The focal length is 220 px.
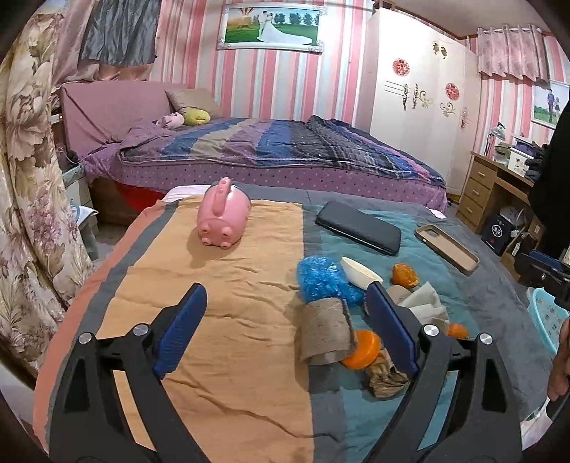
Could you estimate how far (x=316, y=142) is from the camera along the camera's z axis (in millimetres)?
1013

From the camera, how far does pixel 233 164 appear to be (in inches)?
34.52

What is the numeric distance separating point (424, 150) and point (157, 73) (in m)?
3.12

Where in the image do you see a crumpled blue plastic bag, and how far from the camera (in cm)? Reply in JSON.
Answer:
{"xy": [322, 280], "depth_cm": 22.0}

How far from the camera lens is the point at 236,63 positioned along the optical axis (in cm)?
217.0

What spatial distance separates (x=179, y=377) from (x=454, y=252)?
0.47 metres

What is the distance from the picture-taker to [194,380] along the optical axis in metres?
0.14

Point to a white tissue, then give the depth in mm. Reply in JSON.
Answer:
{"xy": [424, 303], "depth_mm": 197}

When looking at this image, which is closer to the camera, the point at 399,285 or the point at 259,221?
the point at 399,285

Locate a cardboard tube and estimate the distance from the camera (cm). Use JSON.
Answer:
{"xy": [326, 333], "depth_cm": 16.6}

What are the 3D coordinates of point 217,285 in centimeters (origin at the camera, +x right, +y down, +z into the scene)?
(-7.9, 6.9, 24.4)

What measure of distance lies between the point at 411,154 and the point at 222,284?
2550 millimetres

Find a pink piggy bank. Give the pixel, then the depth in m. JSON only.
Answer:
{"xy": [223, 217], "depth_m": 0.284}

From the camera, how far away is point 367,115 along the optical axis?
2.09m

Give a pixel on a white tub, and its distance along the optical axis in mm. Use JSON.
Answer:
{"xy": [360, 272], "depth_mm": 238}

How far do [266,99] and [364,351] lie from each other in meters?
2.85

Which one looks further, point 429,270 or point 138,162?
point 138,162

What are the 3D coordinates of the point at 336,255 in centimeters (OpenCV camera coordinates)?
(7.6, 4.3, 31.9)

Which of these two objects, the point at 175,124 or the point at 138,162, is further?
the point at 175,124

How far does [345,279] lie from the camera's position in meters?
0.23

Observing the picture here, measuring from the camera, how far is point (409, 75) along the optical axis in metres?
1.66

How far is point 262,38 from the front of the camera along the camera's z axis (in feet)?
6.52
